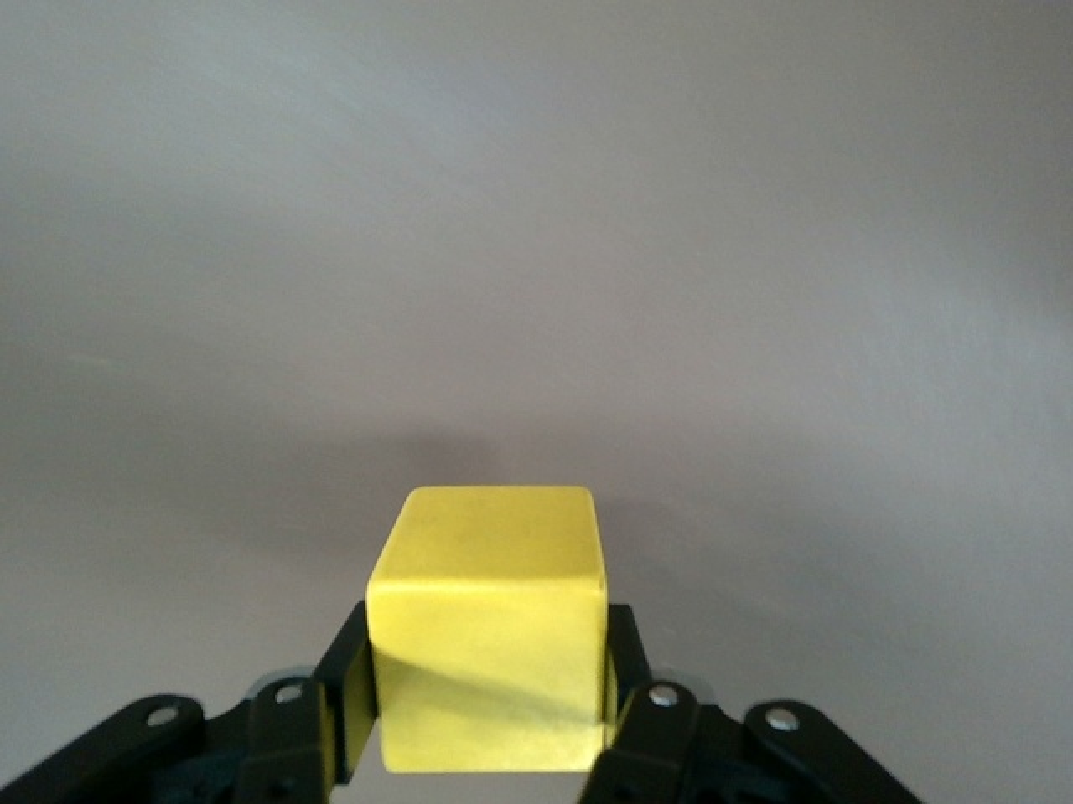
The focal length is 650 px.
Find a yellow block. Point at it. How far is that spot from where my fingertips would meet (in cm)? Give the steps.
Where the fingertips would meet: at (497, 640), depth ≈ 16.4 cm
Yellow block: at (487, 598), depth ≈ 12.9 cm
Forward = object depth - fingertip depth = 12.9 - 16.4 = -3.5 cm
Right of the fingertips ≈ 0.0 cm
Down from the fingertips ≈ -2.1 cm
Straight-line distance = sqrt(forward^2 + right^2 + down^2) = sqrt((-3.5)^2 + 0.0^2 + (-2.1)^2) = 4.1 cm
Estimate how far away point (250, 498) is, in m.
0.23
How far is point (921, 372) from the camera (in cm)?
22.0
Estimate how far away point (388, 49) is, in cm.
20.6
